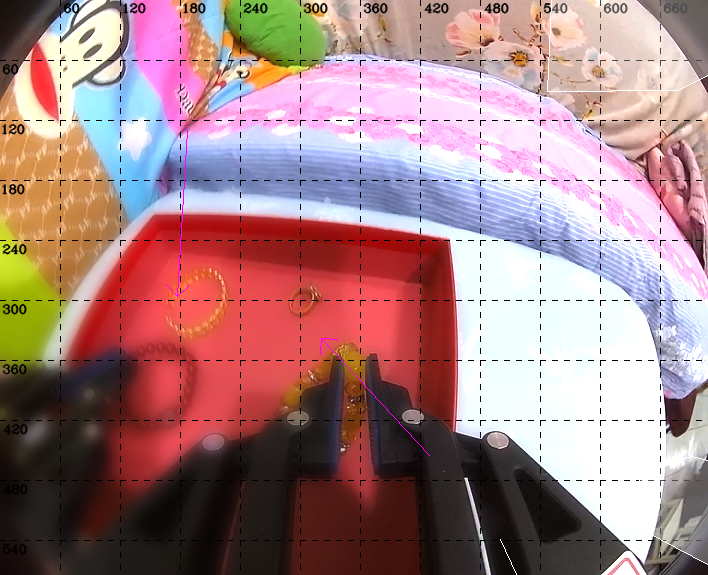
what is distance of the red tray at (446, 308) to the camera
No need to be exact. 0.15 m
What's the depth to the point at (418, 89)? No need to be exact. 0.45 m
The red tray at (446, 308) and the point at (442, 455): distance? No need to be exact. 0.10 m
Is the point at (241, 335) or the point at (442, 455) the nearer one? the point at (442, 455)
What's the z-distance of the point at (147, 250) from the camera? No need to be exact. 0.18 m
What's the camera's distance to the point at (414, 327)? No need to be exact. 0.18 m
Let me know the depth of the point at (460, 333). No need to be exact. 0.18 m
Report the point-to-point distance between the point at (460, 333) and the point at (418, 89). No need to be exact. 0.55 m
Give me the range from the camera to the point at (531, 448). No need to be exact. 0.13 m
